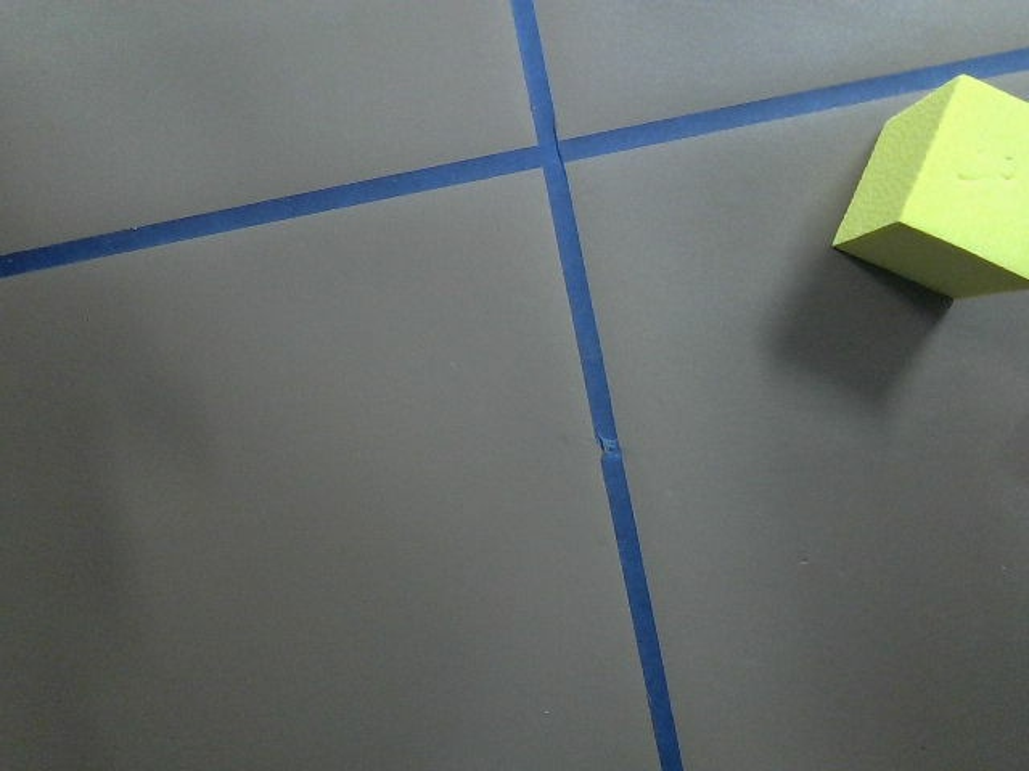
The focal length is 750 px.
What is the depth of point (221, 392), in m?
0.338
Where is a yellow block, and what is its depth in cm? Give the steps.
Position in the image: (947, 187)
Opposite edges: (921, 284), (1004, 90)
Size in the image = sqrt((1004 - 921)**2 + (284 - 90)**2) = 211 px
Real size ~ 8.1 cm
Distance from the camera = focal length * real size / size in the image = 750 * 8.1 / 211 = 28.8 cm
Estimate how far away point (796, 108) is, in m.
0.333
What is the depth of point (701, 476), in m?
0.338
